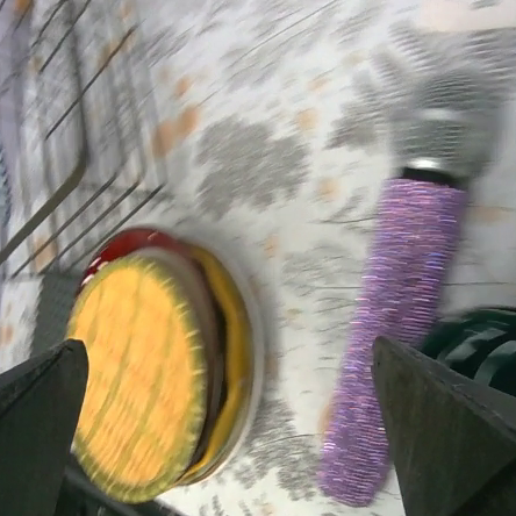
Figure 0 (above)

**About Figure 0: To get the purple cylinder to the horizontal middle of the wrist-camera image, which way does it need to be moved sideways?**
Left

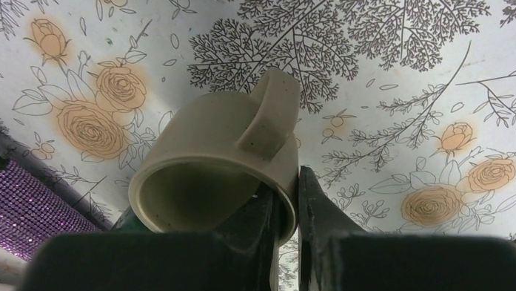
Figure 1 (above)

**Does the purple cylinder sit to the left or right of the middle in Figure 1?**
Left

